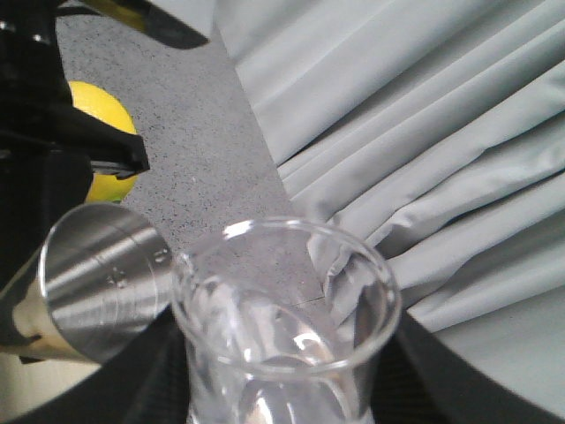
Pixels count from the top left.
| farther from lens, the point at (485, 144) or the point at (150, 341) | the point at (485, 144) |
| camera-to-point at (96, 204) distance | 12 centimetres |
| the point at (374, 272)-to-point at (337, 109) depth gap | 51 centimetres |
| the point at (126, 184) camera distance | 29 centimetres |
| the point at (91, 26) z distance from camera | 45 centimetres |
